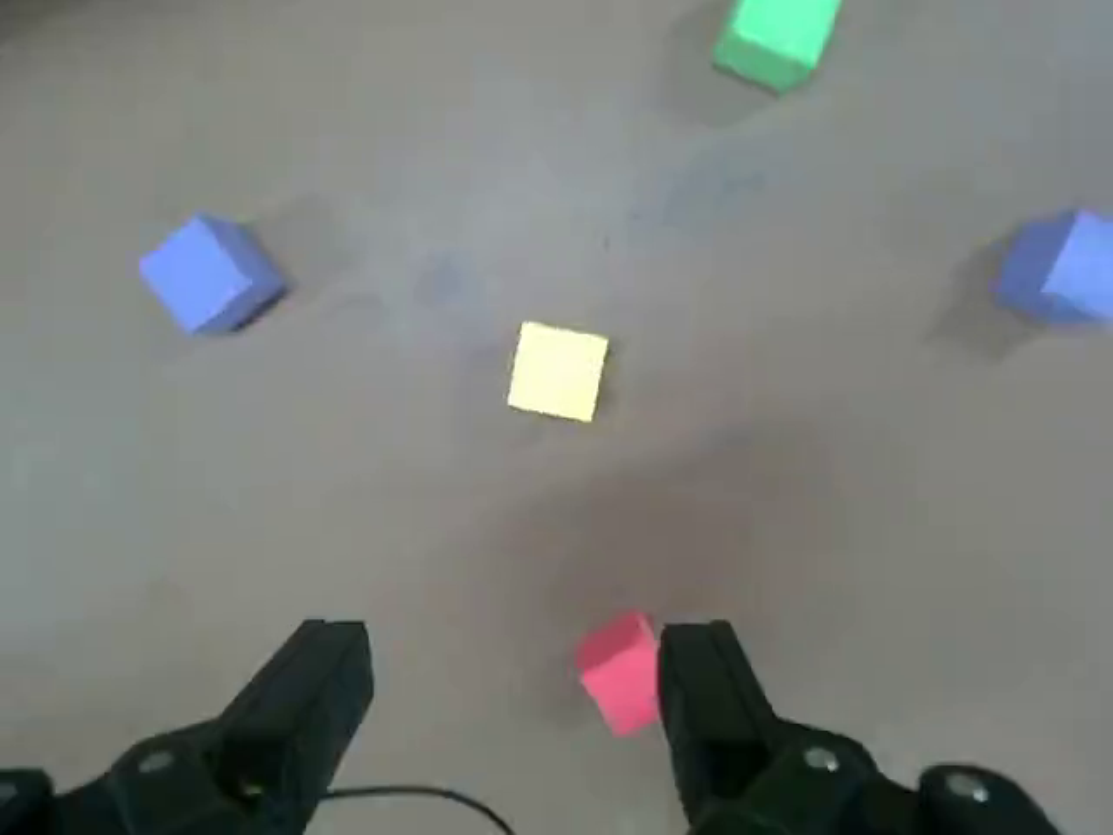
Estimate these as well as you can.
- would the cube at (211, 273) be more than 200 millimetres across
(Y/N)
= N
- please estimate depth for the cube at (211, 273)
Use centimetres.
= 46.7
